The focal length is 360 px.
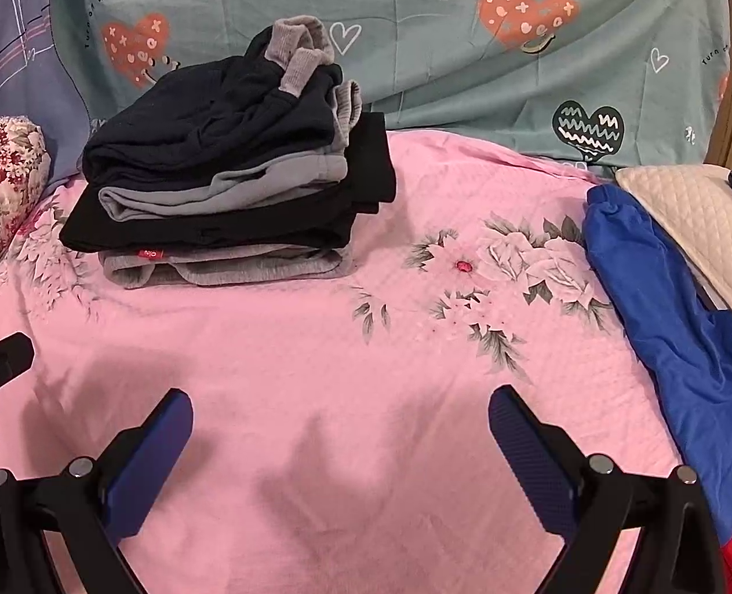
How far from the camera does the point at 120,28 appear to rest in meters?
0.338

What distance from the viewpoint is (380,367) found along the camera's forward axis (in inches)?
10.11

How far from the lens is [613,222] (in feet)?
1.143

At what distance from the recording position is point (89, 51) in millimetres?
370

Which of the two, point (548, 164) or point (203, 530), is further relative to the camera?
point (548, 164)

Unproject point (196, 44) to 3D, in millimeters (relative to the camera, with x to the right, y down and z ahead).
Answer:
(-245, -375, 385)

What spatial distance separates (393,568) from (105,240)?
1.037 feet

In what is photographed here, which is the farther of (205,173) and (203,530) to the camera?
(205,173)

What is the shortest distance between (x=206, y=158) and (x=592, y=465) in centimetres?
26.2

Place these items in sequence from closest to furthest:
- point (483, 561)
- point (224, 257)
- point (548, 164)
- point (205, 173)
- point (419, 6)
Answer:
point (483, 561) < point (205, 173) < point (224, 257) < point (419, 6) < point (548, 164)

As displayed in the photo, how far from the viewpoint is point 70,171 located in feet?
1.350

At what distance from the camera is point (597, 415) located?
0.224m

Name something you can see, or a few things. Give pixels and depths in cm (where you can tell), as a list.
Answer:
- white quilted cloth (725, 259)
- bed (337, 352): 26.4 cm
- blue garment (679, 340)

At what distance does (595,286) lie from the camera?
0.321 m

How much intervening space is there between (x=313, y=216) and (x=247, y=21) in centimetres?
37.5

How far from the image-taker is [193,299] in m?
0.293

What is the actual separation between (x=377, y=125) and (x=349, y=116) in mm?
36

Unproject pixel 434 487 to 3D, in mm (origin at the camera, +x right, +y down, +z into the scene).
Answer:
(43, 116, 192)
